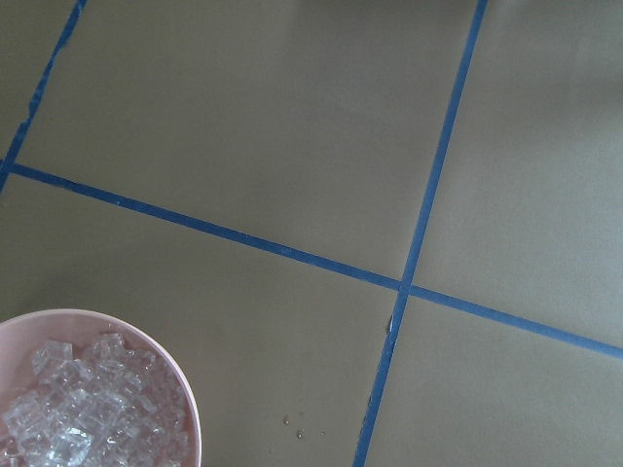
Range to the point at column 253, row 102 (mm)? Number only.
459
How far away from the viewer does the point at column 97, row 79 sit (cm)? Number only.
45.3
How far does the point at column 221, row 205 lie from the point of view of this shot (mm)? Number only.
440
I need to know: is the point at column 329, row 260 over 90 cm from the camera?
No.
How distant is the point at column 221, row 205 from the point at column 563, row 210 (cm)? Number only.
34.7
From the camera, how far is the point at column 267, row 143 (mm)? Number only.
453
